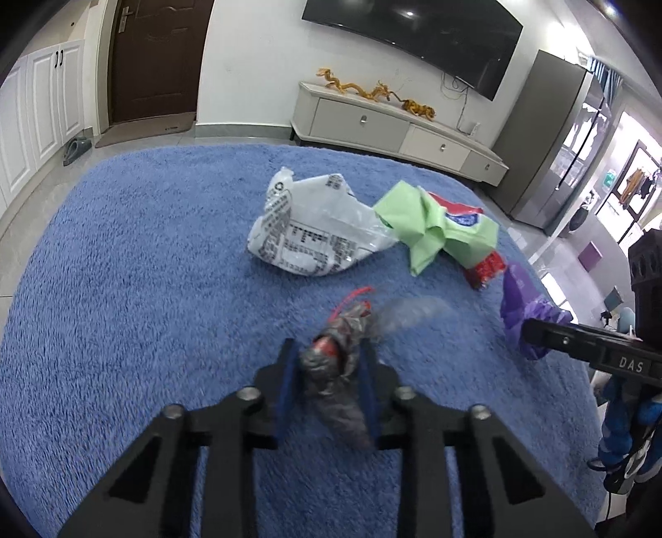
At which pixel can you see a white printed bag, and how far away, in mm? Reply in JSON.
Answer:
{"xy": [302, 232], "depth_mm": 161}

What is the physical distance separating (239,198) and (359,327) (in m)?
0.150

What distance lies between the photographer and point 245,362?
0.122 metres

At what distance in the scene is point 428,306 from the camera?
0.179 metres

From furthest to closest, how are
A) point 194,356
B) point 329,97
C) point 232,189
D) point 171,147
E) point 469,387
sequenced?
point 329,97
point 171,147
point 232,189
point 469,387
point 194,356

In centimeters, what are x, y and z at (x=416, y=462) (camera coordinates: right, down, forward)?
(2.3, 4.7, 5.0)

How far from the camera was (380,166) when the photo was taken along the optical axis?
1.031ft

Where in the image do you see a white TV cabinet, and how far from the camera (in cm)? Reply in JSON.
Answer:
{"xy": [392, 126], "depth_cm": 127.7}

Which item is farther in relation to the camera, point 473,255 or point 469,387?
point 473,255

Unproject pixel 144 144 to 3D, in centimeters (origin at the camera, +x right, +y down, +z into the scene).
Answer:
(-116.2, -85.0, 113.3)

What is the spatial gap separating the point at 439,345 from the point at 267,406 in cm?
12.8

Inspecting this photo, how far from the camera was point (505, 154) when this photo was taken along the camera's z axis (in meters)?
1.704

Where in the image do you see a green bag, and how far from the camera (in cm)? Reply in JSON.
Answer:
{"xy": [430, 225], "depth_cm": 17.5}

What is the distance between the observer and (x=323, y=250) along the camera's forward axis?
164 mm

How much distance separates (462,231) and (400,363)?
0.112 metres

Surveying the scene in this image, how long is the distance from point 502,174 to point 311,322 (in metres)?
2.438

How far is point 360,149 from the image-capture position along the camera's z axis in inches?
56.88

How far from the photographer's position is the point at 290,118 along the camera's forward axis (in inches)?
54.26

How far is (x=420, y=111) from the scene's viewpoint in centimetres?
134.8

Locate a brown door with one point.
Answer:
(157, 58)

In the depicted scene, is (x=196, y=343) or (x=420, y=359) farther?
(x=420, y=359)
